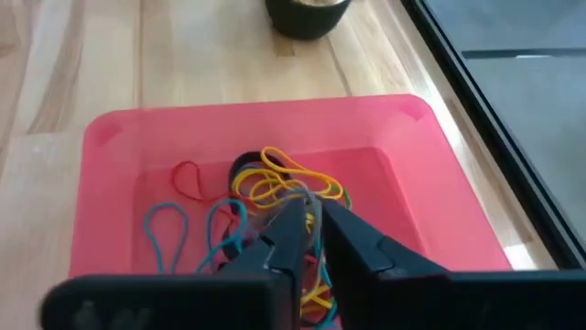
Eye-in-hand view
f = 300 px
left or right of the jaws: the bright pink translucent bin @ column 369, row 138 right
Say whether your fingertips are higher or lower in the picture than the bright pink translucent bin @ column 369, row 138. lower
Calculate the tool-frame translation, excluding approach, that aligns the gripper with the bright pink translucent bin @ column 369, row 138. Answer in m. right: 0.063 m, down: 0.022 m
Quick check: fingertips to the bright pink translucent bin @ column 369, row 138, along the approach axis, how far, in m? 0.179 m
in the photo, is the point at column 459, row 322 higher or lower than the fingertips lower
